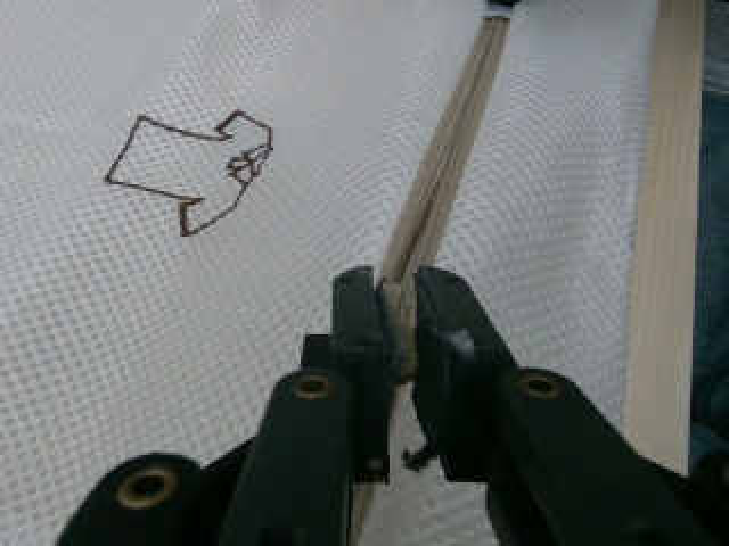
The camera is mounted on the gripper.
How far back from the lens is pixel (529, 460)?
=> 6.1 centimetres
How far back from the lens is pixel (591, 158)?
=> 20.0 centimetres
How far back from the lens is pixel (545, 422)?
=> 6.4 centimetres
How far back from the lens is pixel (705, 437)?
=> 24.2 centimetres
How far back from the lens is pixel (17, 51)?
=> 22.4 centimetres
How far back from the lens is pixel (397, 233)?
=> 18.6 centimetres
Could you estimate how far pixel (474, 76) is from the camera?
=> 22.0 centimetres
